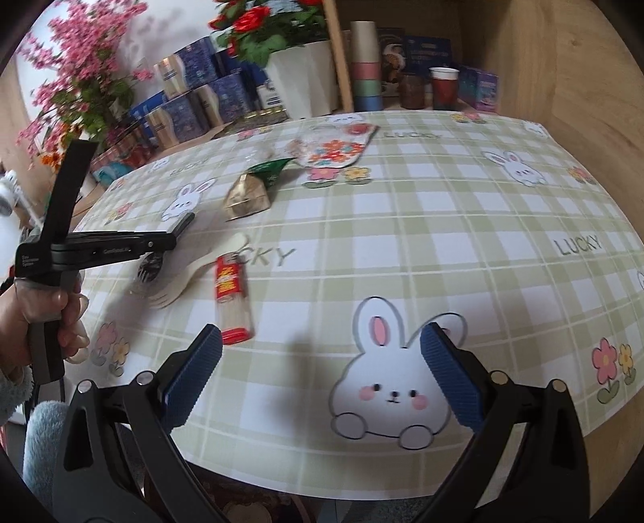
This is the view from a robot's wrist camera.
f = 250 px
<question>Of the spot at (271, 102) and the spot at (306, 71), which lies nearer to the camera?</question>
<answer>The spot at (306, 71).</answer>
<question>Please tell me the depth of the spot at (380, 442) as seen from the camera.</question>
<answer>10.4 centimetres.</answer>
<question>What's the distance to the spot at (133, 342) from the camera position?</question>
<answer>16.9 centimetres.</answer>
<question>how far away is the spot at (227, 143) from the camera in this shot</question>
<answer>44.5 centimetres.</answer>
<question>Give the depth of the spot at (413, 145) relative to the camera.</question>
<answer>30.7 centimetres.</answer>
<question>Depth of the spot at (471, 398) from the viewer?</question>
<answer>6.0 centimetres.</answer>
